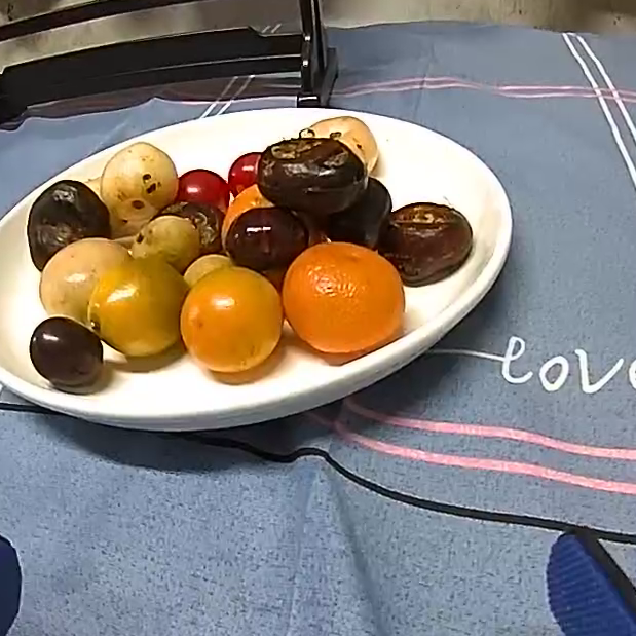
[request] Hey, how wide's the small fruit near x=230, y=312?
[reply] 3.6 centimeters or so.
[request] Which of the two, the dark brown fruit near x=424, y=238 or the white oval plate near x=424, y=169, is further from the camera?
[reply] Probably the white oval plate.
